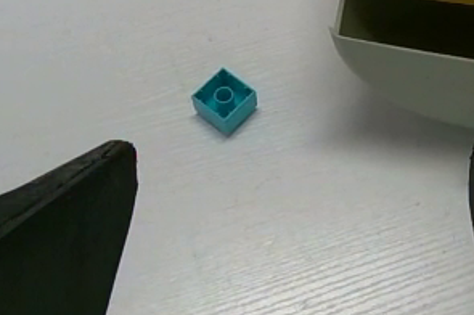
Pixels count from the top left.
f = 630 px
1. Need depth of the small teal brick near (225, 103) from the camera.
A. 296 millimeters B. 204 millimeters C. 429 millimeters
C
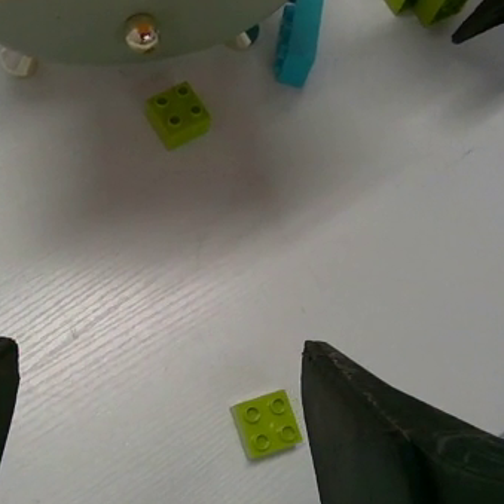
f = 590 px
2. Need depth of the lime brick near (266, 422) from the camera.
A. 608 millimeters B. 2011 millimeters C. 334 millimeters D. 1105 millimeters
C
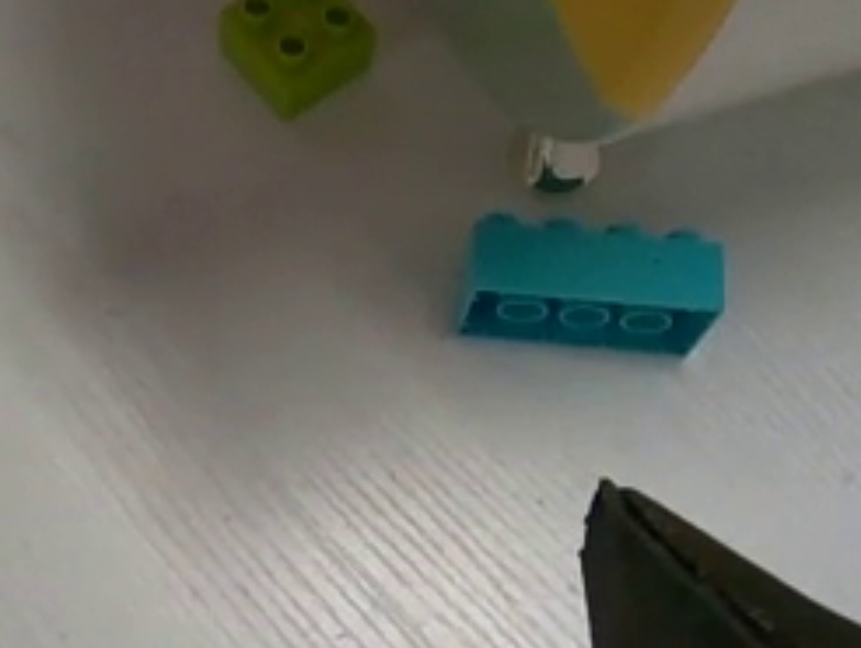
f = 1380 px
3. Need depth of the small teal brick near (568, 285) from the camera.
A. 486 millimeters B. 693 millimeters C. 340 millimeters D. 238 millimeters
C
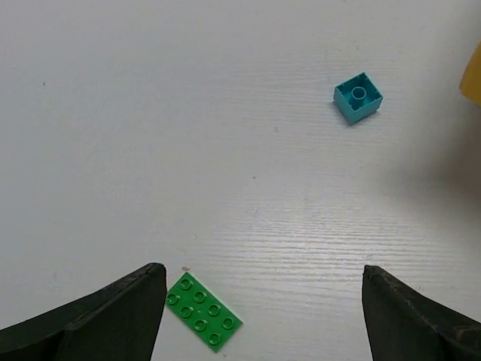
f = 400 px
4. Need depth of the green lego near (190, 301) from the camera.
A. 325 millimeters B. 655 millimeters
A
